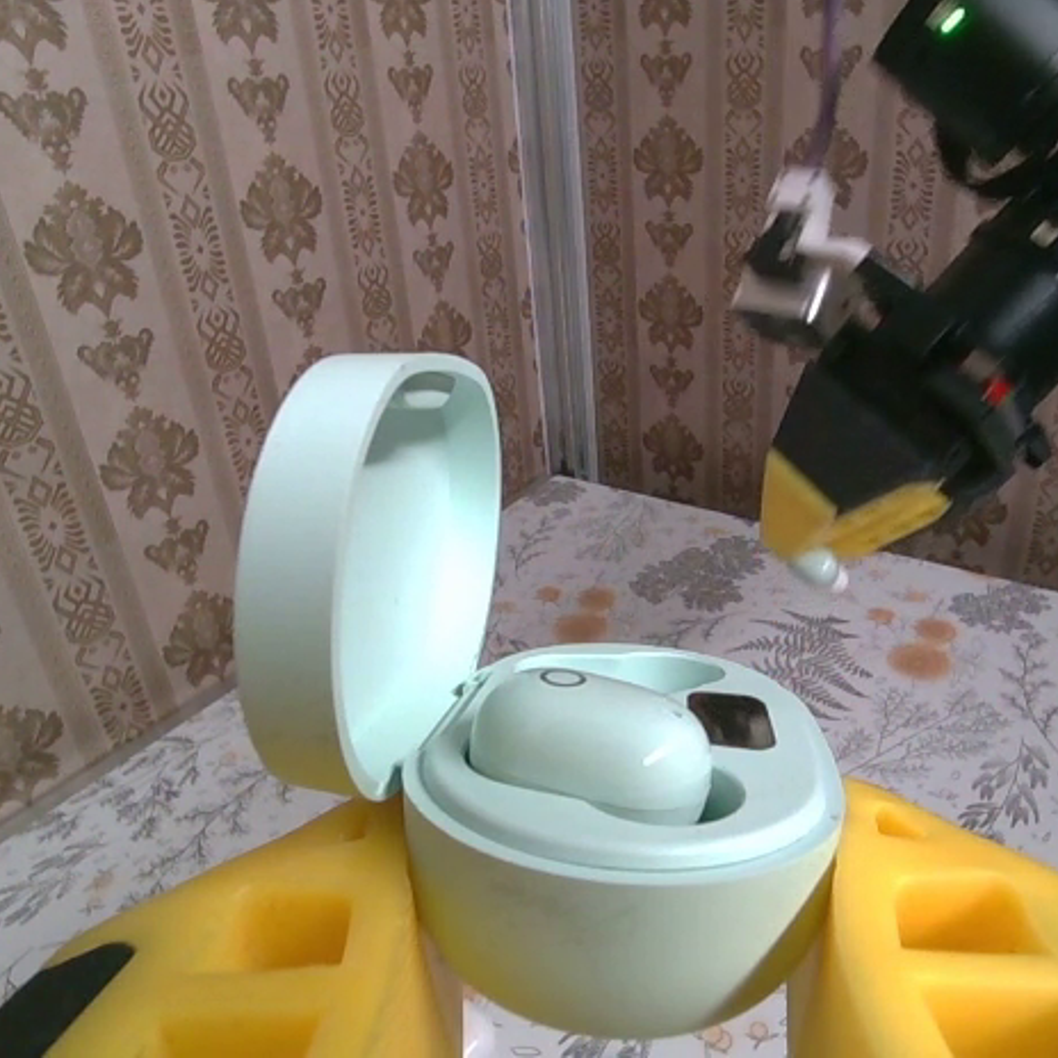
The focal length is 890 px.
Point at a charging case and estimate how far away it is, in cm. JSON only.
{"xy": [607, 926], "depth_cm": 6.6}
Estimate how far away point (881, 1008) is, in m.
0.057
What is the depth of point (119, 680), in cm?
58.4
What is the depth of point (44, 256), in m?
0.494
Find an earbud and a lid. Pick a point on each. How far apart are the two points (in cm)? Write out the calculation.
Earbud: pixel (612, 744), depth: about 7.4 cm
Lid: pixel (370, 534), depth: about 9.6 cm
Gap across the image: about 3.1 cm
Depth gap = 9.6 - 7.4 = 2.2 cm
Total distance = sqrt(gap across the image^2 + depth gap^2) = sqrt(3.1^2 + 2.2^2) = 3.8 cm
